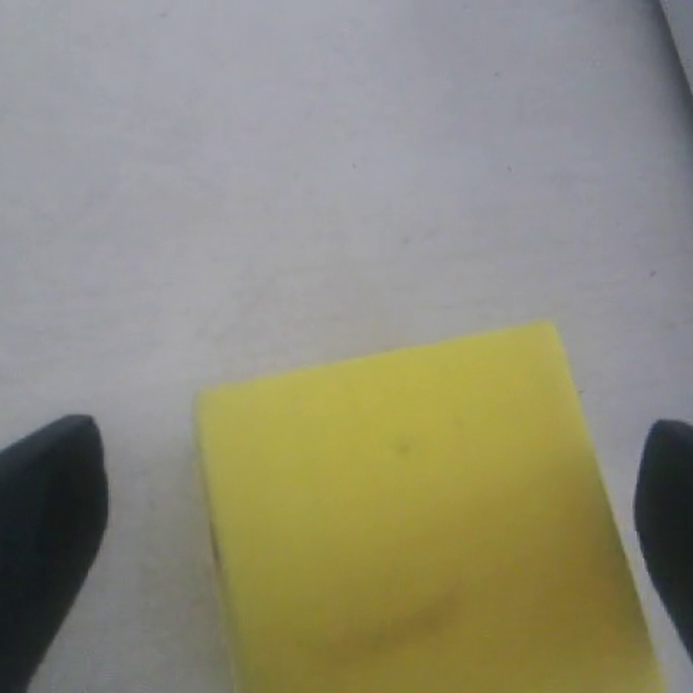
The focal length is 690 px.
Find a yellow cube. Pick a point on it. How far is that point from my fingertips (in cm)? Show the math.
Where the fingertips would meet: at (382, 477), depth ≈ 12.1 cm
Yellow cube: at (415, 530), depth ≈ 10.3 cm
Forward = object depth − fingertip depth = 10.3 − 12.1 = -1.8 cm
Right of the fingertips ≈ 0.5 cm
Down from the fingertips ≈ 0.3 cm
Distance = √(forward² + right² + down²) = √((-1.8)² + 0.5² + 0.3²) = 1.9 cm
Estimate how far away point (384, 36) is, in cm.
20.3
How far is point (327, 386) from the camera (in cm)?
10.7
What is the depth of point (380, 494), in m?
0.103
